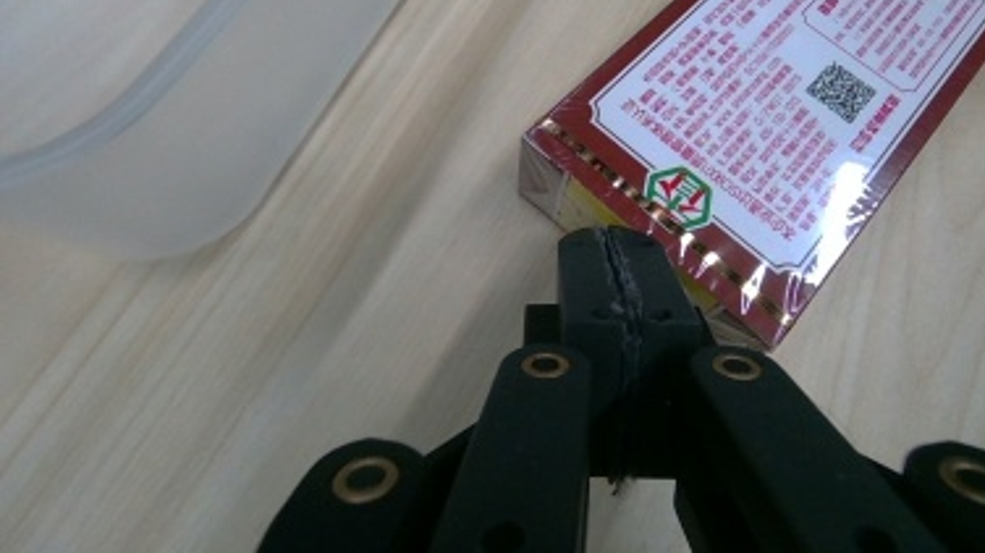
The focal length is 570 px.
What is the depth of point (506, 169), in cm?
13.0
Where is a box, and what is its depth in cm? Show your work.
Pixel: (734, 140)
Opposite edges: (671, 5), (900, 171)
Apparent size = √((900 - 671)² + (171 - 5)²) = 283 px
Real size ≈ 5.7 cm
Distance from the camera = focal length × real size / apparent size = 570 × 5.7 / 283 = 11.5 cm
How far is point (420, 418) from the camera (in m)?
0.11
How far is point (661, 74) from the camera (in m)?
0.11
